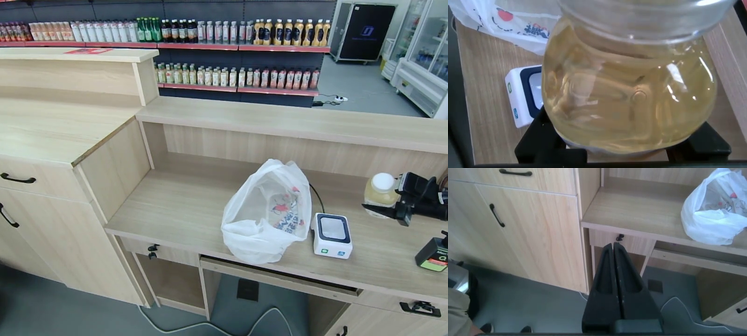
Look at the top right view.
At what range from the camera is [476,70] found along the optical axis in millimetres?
270

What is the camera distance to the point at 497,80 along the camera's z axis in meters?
0.28

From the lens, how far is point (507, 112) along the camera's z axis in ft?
0.92

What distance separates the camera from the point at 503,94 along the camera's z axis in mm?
284

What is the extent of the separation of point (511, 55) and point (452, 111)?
2.289ft

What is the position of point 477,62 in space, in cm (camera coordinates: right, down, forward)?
(-21.9, -3.9, 27.4)

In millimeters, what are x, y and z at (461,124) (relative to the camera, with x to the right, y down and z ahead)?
(-665, 205, 735)

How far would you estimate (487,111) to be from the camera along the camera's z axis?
0.870 feet

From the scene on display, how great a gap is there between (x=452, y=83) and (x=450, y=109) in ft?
0.43

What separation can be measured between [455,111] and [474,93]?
68.6 cm

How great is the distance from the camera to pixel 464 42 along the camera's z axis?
270mm

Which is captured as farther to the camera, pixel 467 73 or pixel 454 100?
pixel 454 100

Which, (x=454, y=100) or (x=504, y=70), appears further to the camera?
(x=454, y=100)

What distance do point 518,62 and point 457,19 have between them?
117mm

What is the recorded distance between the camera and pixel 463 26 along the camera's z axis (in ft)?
0.90

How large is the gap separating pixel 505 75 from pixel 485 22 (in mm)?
95

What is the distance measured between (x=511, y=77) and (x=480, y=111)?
85 mm

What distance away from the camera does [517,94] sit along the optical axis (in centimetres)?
24.7

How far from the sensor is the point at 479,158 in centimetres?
24.7

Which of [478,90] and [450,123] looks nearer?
[478,90]

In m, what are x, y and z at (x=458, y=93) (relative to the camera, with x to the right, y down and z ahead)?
(-0.700, 0.050, 0.758)
